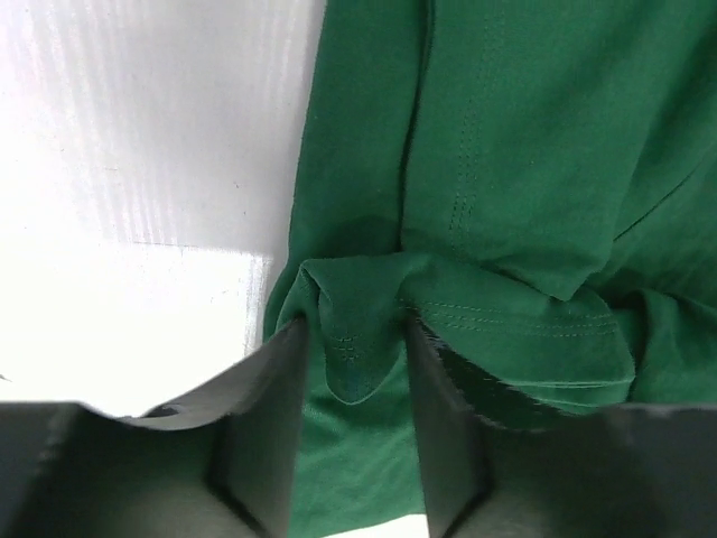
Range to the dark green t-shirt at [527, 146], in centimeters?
14.1 cm from the camera.
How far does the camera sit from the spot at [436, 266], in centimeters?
Approximately 15.0 cm.
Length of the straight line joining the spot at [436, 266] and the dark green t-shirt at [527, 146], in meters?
I'd say 0.048 m.
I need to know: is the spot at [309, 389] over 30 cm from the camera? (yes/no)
No
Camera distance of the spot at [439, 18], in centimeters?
It's roughly 11.7 cm from the lens.
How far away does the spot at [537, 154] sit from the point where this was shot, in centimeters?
It's 14.2 cm away.
